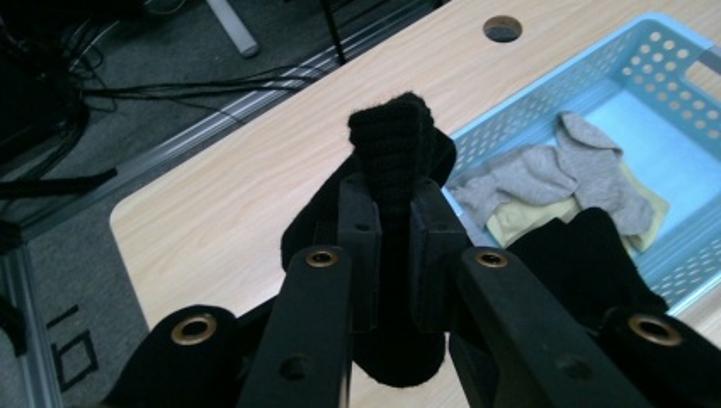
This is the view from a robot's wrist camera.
the surface at (63, 162) z distance from camera:
130.4 centimetres
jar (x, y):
Not visible
black sock position in the image:
(400, 162)
depth order the surface at (250, 291) vs the surface at (318, 298) - farther:
The surface at (250, 291)
